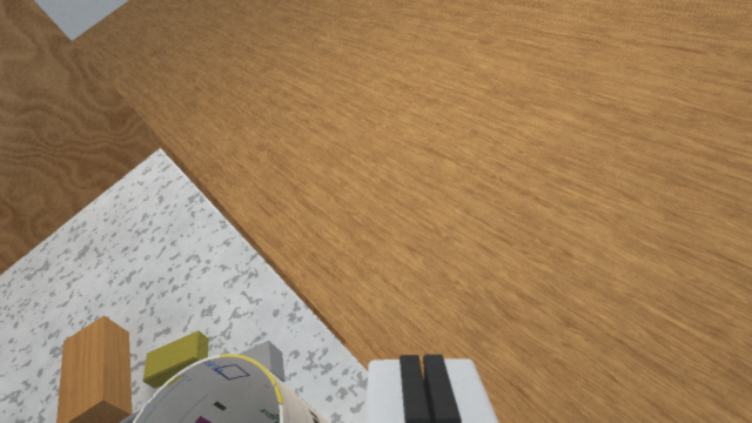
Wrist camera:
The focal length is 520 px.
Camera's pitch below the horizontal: 42°
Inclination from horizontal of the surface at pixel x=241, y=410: 89°
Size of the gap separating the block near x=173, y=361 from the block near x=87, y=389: 2 cm
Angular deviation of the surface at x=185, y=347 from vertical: 90°
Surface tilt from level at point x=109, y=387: 89°
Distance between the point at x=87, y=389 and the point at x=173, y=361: 6 cm
